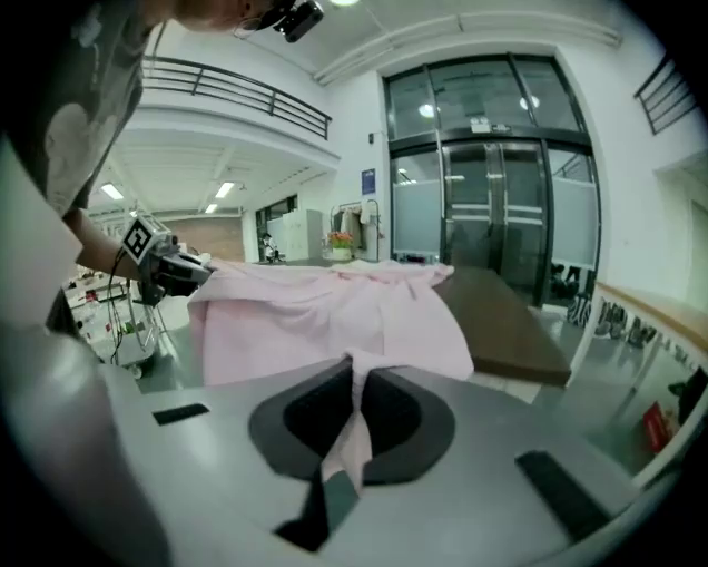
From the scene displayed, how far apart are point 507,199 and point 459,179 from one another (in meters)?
0.781

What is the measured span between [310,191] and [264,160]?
4.034 ft

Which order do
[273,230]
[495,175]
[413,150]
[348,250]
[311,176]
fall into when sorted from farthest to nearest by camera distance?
1. [273,230]
2. [311,176]
3. [413,150]
4. [495,175]
5. [348,250]

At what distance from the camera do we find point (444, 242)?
2.434m

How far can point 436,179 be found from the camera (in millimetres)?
2307

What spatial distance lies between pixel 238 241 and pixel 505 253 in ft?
26.966

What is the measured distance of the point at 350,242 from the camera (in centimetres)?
107.3

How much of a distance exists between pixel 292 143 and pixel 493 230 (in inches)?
133.75

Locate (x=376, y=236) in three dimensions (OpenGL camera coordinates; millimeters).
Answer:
(397, 814, -2840)

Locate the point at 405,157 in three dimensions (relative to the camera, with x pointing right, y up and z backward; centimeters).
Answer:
(92.2, 224.5, -249.5)

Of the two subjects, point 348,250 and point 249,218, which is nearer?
point 348,250

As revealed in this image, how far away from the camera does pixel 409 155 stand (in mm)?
2449

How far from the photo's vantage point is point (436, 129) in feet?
6.387

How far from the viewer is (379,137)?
234.0cm

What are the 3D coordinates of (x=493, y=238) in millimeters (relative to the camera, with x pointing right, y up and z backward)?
(2056, 641, -1997)

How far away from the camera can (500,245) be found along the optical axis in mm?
1958

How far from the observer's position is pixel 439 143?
2.004 meters

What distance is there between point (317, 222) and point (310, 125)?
2033mm

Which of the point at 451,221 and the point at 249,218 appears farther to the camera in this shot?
the point at 249,218

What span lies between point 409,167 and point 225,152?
3.210m

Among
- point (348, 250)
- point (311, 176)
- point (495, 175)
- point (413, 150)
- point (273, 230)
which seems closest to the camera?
point (348, 250)

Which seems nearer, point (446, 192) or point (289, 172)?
point (446, 192)

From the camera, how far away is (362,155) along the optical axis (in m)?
2.617
